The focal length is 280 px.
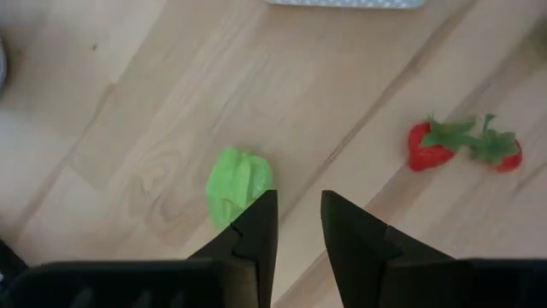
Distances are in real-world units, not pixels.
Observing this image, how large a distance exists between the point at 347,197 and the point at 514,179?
0.118m

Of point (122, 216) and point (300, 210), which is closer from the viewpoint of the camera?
point (300, 210)

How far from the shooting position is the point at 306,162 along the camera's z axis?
22.3 cm

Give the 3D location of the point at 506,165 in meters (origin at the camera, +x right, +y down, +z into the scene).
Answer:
(0.154, 0.006, 0.183)

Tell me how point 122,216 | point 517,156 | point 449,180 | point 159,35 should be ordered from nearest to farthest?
point 517,156
point 449,180
point 159,35
point 122,216

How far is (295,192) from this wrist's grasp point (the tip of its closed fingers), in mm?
118

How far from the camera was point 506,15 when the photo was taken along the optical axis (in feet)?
0.613

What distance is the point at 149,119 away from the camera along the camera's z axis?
0.246 metres

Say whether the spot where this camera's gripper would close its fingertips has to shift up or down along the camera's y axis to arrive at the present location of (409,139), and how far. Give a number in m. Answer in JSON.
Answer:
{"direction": "up", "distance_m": 0.031}

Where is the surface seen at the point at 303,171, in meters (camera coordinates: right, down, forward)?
(0.023, 0.012, 0.224)

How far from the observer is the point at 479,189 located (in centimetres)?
20.0

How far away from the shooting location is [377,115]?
8.23 inches

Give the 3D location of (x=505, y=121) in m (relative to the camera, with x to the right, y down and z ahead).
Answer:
(0.162, -0.025, 0.193)

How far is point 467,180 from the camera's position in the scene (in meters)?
0.201

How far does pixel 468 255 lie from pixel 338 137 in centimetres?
13.2

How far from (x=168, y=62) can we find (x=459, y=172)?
0.248 m

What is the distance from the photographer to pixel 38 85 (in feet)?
0.867

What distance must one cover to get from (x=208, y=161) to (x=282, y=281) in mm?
121

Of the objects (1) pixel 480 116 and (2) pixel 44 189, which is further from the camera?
(2) pixel 44 189

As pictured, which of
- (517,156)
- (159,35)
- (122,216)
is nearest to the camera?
(517,156)

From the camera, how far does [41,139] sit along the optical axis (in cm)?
26.9

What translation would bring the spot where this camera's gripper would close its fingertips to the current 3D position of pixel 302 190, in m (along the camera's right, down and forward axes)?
(0.011, 0.008, 0.116)

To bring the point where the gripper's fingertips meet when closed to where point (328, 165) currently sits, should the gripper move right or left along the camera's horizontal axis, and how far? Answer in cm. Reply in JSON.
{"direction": "right", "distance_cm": 3.2}

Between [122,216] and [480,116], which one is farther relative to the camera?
[122,216]

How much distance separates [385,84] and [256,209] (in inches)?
6.45

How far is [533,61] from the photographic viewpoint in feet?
0.611

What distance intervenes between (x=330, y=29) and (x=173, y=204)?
19.8 centimetres
